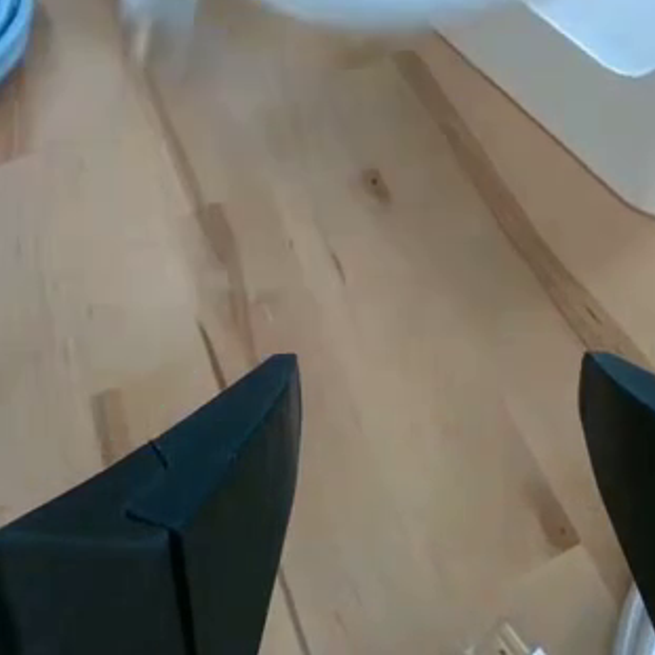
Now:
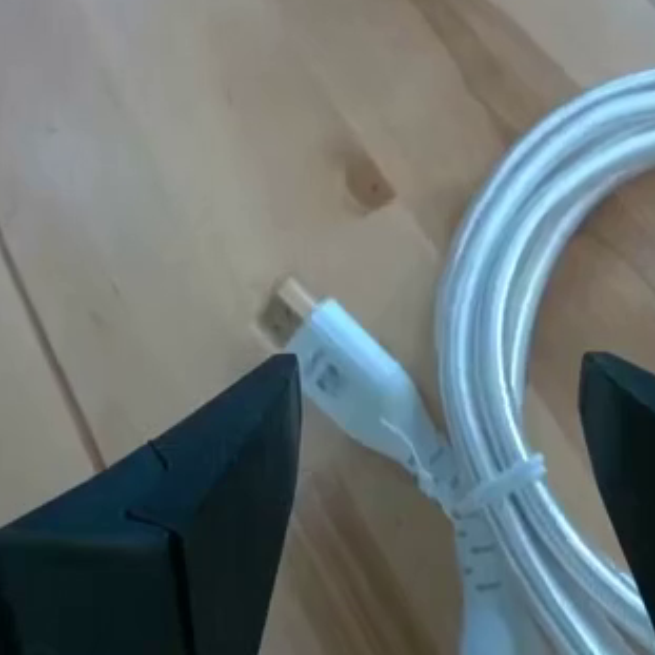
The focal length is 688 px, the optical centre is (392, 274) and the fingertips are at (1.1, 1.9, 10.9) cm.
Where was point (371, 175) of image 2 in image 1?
[559, 519]
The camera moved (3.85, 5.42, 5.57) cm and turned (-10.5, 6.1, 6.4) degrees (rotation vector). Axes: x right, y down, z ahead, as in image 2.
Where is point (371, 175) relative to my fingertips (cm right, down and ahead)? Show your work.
In image 1: (559, 519)
Lens distortion: small
Without the rotation = (559, 519) rotated by (10.5, -6.1, -6.4) degrees = (495, 366)
Disparity in y = 366 − 175 = 191 px
Pixels from centre = 366 − 274 = 92 px
Depth = (focal length × move down − pixels from centre × move ahead) ÷ disparity = (688 × 5.42 − 92 × 5.57) ÷ 191 = (3728.96 − 512.44) ÷ 191 = 3216.52 ÷ 191 = 16.8 cm
Right of the camera = (x − centre x) × depth ÷ focal length = (371 − 392) × 16.8 ÷ 688 = -0.5 cm
Down from the camera = (y − centre y) × depth ÷ focal length = (175 − 274) × 16.8 ÷ 688 = -2.4 cm
From the fingertips = (right, down, depth) − fingertips = (-0.5, -2.4, 16.8) − (1.1, 1.9, 10.9) = (-1.6, -4.3, 5.9) cm
Between the fingers? no
